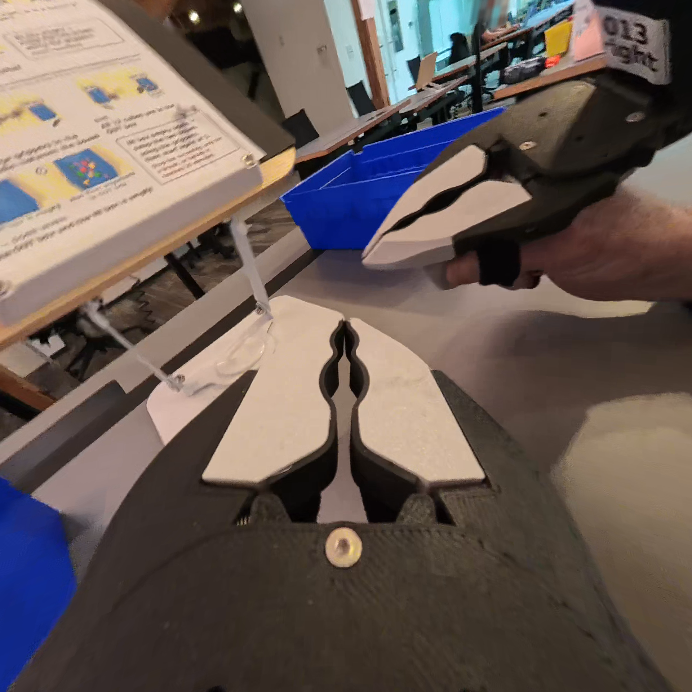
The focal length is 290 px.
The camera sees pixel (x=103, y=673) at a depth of 3.7 cm.
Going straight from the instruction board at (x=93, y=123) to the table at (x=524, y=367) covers 39.0 cm.
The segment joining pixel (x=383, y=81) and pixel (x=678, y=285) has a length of 481.2 cm.
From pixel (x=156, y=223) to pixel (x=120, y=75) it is 17.1 cm.
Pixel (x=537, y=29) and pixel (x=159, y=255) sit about 675.1 cm from each other.
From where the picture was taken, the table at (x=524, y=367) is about 21.9 cm away.
